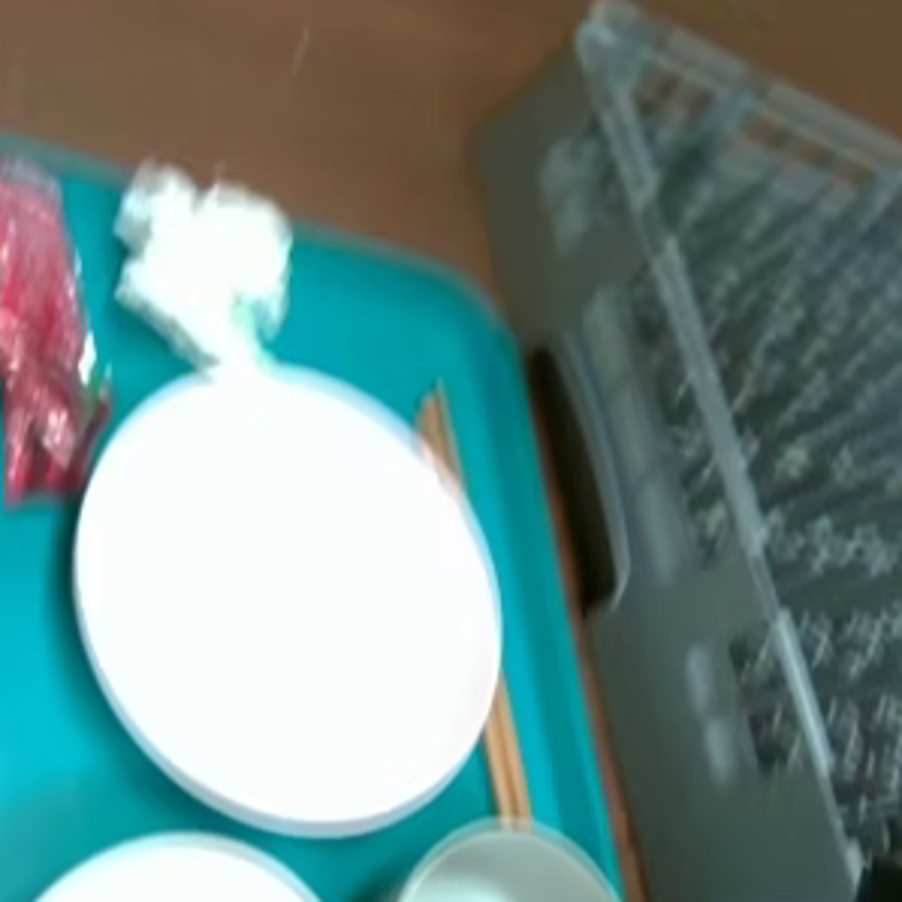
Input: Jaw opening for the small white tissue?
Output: 0.064 meters
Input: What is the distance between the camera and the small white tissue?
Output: 0.406 meters
